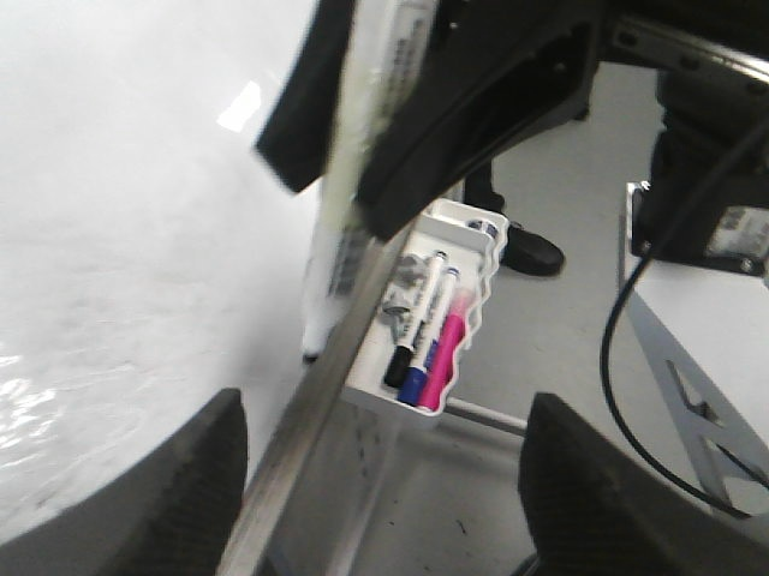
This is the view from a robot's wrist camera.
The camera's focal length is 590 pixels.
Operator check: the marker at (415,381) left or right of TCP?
Right
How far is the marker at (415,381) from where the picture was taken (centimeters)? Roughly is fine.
About 45 cm
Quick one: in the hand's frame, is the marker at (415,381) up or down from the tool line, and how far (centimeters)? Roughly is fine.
Down: 17 cm
